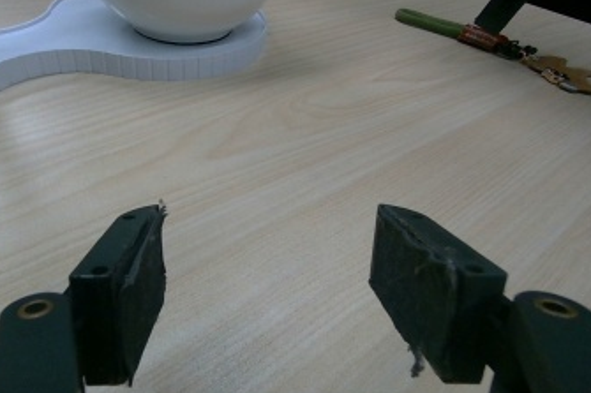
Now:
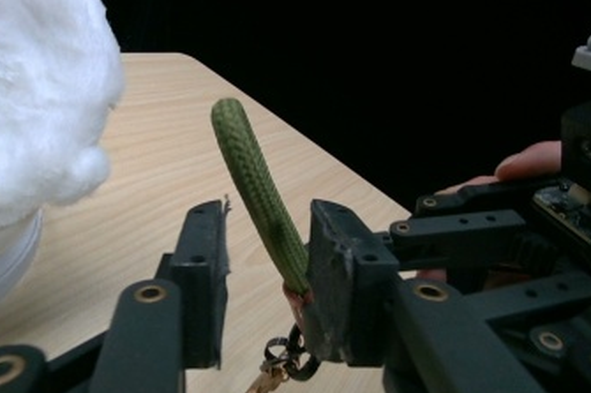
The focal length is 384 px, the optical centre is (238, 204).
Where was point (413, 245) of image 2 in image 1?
moved
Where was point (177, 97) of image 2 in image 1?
out of view
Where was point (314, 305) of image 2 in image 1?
on the gripper
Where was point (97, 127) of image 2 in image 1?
out of view
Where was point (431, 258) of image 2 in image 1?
moved
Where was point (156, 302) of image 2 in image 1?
on the gripper
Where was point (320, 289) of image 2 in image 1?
on the gripper
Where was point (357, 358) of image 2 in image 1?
on the gripper
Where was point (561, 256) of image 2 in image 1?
out of view
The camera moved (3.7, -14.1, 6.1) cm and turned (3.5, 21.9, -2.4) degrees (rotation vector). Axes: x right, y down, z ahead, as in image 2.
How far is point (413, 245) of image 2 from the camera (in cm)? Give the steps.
Match in image 1: it moved, so can't triangulate
Depth ≈ 15.2 cm
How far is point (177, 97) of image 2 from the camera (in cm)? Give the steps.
Match in image 1: out of view, so can't triangulate
Depth ≈ 48.8 cm
